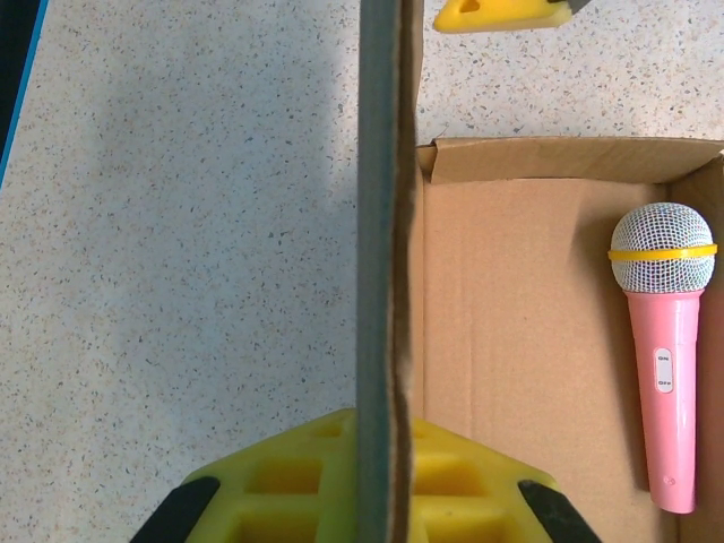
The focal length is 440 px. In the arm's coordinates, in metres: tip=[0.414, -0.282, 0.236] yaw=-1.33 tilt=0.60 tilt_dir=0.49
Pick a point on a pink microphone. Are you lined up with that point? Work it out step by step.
Pink microphone: at (662, 251)
Going straight down, the gripper lands at: (420, 354)
Offset right in the picture ≈ 0.133 m
Offset up in the picture ≈ 0.061 m
Picture right, in the arm's axes = (cos(yaw), sin(yaw)) = (cos(-1.33), sin(-1.33)) = (0.238, -0.971)
Picture up, in the arm's axes = (-sin(yaw), cos(yaw)) = (0.971, 0.238)
Move = offset right * picture right + offset up * picture up = 0.133 * (0.238, -0.971) + 0.061 * (0.971, 0.238) = (0.091, -0.115) m
Goal = tip + move = (0.414, -0.282) + (0.091, -0.115) = (0.505, -0.397) m
Distance to move = sqrt(0.091^2 + (-0.115)^2) = 0.147 m
Lined up (within 0.02 m)? 0.147 >= 0.02, so no
